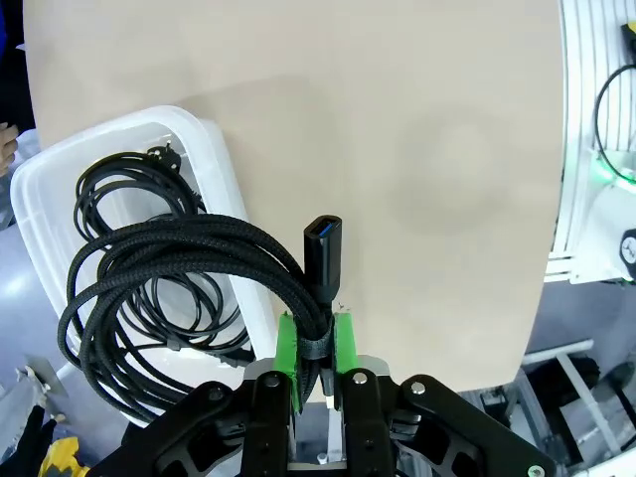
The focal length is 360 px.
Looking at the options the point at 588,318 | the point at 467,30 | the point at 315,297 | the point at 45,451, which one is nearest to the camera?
the point at 315,297

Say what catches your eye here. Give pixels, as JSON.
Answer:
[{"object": "coiled black cable", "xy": [173, 288]}]

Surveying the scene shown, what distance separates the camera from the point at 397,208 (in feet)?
1.163

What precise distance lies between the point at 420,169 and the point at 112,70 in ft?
1.097

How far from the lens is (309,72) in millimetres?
302

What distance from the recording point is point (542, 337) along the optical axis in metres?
1.522

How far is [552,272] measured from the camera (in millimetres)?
535

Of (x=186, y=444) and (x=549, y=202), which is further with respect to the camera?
(x=549, y=202)

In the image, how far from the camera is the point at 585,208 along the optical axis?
477 mm

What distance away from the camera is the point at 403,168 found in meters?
0.336

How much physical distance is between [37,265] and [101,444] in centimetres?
300.4

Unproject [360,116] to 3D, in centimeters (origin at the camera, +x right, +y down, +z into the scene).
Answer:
(4.1, -11.9, 31.8)

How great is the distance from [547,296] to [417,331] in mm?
1388

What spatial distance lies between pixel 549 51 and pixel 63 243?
0.531 metres

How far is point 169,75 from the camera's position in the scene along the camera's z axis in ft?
1.005

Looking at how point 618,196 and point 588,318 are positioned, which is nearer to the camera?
point 618,196

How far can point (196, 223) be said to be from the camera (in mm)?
124

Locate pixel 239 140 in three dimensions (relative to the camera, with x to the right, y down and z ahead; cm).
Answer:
(-7.3, -10.1, 33.3)
